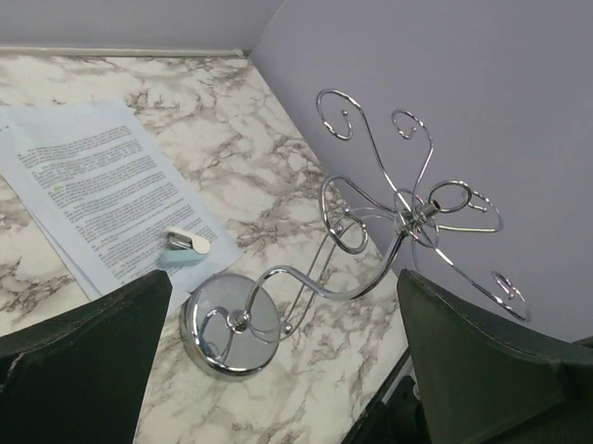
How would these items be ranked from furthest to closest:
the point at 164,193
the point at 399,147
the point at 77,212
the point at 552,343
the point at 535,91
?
the point at 399,147, the point at 535,91, the point at 164,193, the point at 77,212, the point at 552,343

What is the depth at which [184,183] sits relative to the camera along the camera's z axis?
0.596m

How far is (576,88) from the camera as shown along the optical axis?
57.2 centimetres

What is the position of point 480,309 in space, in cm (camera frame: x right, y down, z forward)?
(4.9, 2.3, 10.0)

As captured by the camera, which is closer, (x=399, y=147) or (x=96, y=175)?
(x=96, y=175)

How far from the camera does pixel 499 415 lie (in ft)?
0.242

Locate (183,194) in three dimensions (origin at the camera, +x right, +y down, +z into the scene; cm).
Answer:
(-17.2, -4.2, 58.5)

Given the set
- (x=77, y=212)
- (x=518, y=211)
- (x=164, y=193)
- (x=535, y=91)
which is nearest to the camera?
(x=77, y=212)

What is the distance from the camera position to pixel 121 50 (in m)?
0.651

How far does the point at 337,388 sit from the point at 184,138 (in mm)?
477

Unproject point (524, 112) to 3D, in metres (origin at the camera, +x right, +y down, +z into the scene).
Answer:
(0.375, -0.180, 0.624)

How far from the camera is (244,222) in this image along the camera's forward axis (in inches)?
25.06

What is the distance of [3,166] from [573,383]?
55.4cm

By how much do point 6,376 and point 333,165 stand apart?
83.3 centimetres

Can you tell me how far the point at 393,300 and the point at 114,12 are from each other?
27.74 inches

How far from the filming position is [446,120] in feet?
2.311

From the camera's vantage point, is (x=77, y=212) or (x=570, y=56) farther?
(x=570, y=56)

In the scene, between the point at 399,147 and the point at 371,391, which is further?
the point at 399,147

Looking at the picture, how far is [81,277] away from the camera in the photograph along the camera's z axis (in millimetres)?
441

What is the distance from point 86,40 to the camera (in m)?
0.605

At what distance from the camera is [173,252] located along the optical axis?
1.658 feet

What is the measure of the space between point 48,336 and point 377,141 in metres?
0.776

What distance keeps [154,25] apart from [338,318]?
1.963 feet
